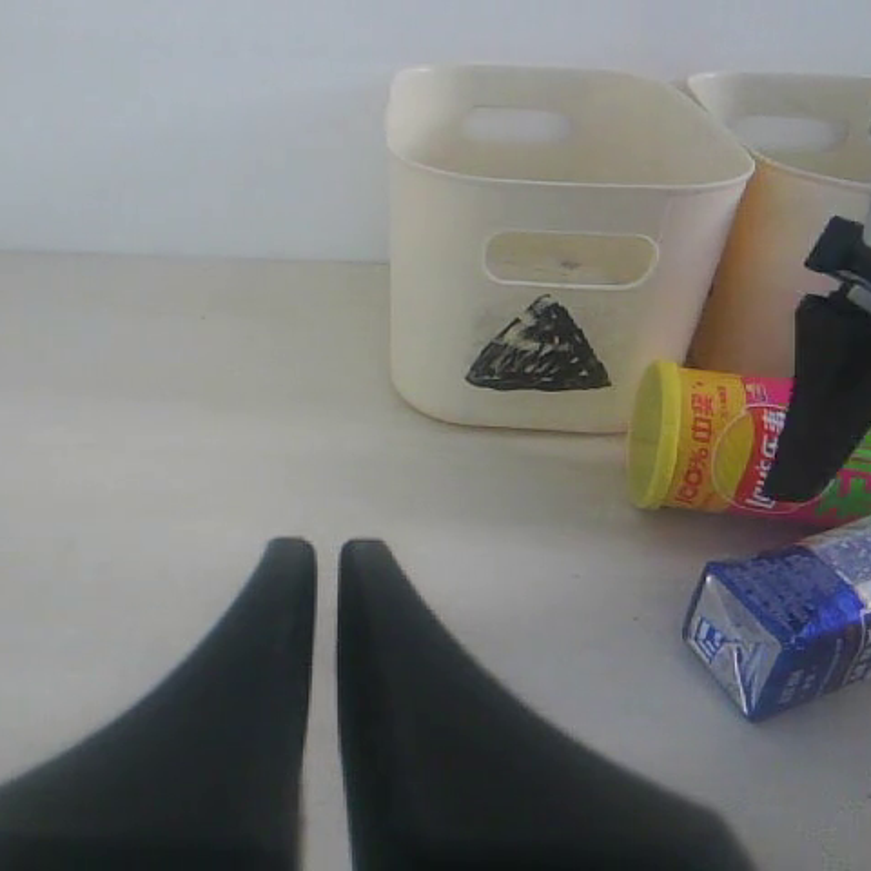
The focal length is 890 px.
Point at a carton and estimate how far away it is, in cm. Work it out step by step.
Position in the image: (815, 608)
Endpoints: (795, 546), (839, 688)
Apparent size = √((839 - 795)² + (688 - 546)²) = 149 px
Real size ≈ 5.2 cm
Distance from the camera = focal length × real size / apparent size = 890 × 5.2 / 149 = 31.1 cm
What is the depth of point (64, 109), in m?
0.631
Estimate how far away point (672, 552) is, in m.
0.412
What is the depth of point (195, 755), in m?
0.065
